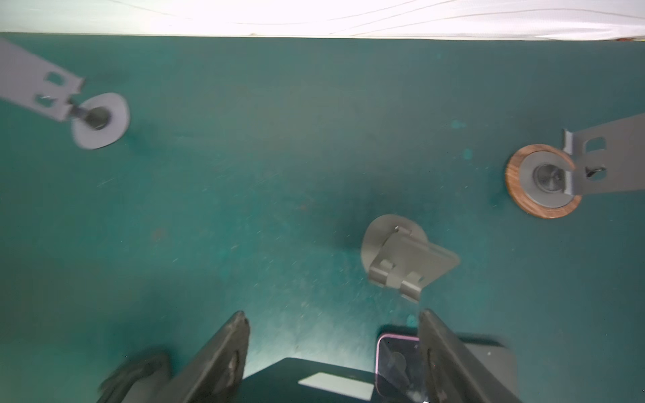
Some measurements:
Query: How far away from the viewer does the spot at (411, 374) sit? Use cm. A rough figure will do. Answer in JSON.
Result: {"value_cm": 26}
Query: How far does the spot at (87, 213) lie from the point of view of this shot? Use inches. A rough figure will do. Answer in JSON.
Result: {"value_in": 13}
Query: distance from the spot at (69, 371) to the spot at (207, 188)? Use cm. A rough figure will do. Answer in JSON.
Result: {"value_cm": 26}
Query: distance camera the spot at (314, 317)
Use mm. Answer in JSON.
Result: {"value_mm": 280}
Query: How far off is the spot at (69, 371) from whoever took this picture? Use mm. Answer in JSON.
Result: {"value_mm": 281}
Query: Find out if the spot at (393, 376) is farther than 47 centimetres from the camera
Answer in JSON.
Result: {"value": false}
